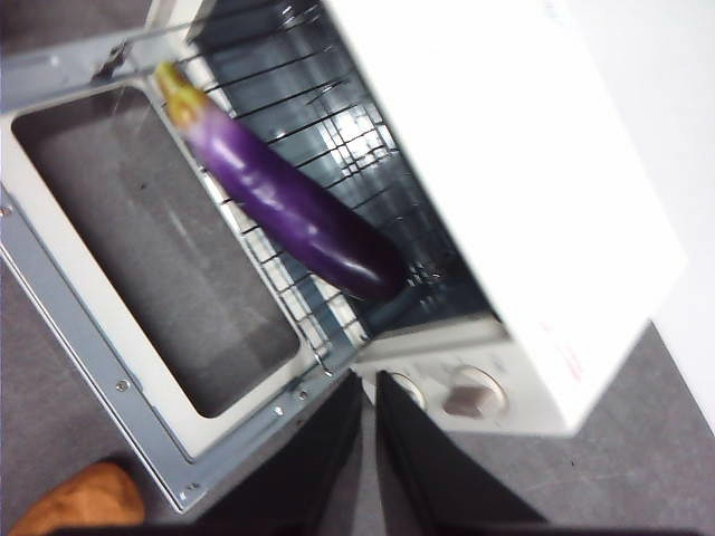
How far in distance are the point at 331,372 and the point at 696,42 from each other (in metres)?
0.513

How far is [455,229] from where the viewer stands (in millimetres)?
260

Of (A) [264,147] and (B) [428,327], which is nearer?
(A) [264,147]

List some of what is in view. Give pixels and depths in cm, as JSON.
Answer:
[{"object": "eggplant", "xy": [285, 207], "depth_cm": 30.3}]

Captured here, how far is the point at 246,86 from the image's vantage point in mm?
390

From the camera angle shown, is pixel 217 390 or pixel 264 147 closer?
pixel 264 147

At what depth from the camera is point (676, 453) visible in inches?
27.46

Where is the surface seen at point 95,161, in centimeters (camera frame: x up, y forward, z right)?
(7.5, 36.1, -19.3)

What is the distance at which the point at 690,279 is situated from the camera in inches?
26.38

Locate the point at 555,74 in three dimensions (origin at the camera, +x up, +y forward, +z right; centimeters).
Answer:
(13.1, 34.3, 12.8)

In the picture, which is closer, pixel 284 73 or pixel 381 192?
pixel 284 73

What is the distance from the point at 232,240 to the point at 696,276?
0.597 m

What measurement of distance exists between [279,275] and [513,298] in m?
0.184

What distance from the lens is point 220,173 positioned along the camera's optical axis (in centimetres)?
29.5

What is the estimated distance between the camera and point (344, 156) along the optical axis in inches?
17.06

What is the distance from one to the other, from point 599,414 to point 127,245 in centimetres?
56.0

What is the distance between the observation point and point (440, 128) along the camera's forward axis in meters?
0.268

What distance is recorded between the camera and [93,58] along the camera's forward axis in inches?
12.69
